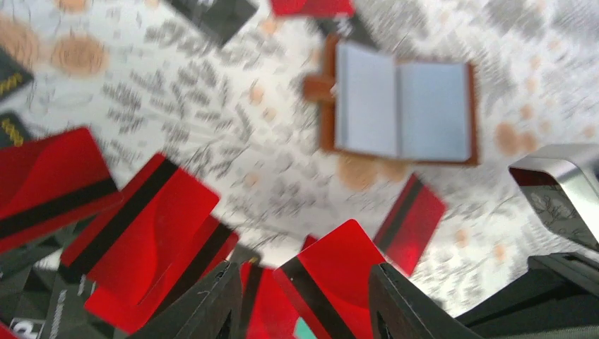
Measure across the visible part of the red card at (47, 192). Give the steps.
Real span ≈ 5.4 cm
Edge pixels: (26, 142), (62, 226)
Span in pixels = √((62 - 26)² + (226 - 142)²) = 91 px
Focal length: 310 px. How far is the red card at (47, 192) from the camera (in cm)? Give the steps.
Depth = focal length · real span / span in pixels = 310 · 5.4 / 91 = 18.4 cm
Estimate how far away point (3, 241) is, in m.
0.169
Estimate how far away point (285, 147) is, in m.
0.245
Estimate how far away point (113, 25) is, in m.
0.209
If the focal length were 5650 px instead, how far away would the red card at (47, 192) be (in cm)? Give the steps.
Depth = focal length · real span / span in pixels = 5650 · 5.4 / 91 = 335.3 cm
